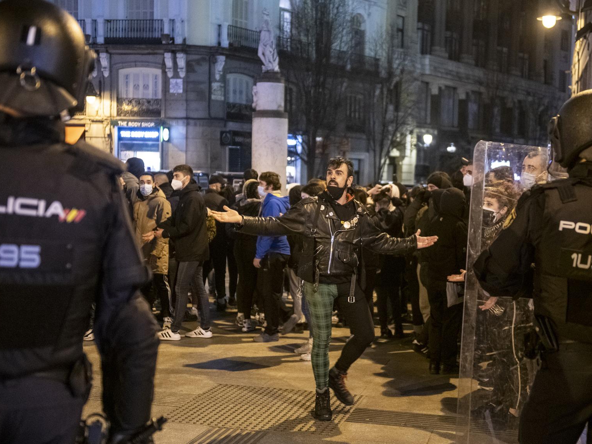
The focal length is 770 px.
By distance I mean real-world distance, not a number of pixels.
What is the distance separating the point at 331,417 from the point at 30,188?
4.40 meters

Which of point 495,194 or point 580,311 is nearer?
point 580,311

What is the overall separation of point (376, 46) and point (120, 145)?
14523mm

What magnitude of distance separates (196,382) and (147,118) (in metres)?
27.6

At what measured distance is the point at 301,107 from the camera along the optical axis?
3611 cm

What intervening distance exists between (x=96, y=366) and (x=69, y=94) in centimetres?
573

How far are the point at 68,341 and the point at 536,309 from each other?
2.07m

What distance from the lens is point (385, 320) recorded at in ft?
32.5

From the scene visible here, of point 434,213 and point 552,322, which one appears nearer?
point 552,322

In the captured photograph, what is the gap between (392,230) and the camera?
10361 mm

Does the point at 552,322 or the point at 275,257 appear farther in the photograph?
the point at 275,257

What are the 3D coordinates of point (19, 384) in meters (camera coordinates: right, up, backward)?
(-0.76, -0.45, -2.16)

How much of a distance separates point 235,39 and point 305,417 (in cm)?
3031

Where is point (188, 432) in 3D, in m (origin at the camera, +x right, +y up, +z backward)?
(-0.79, -1.55, -5.71)

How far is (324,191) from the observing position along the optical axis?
6625 mm

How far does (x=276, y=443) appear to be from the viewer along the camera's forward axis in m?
5.52

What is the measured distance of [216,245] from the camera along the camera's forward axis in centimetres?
1159

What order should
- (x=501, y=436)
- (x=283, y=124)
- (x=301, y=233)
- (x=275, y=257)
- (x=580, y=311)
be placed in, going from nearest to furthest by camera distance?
(x=580, y=311) → (x=501, y=436) → (x=301, y=233) → (x=275, y=257) → (x=283, y=124)

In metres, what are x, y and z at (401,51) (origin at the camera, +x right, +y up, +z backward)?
(5.76, 9.25, -41.77)

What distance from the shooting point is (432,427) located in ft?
19.7

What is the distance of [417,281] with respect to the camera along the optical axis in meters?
10.0

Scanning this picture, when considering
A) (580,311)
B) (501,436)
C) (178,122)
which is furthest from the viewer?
(178,122)

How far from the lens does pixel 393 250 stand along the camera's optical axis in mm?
6433
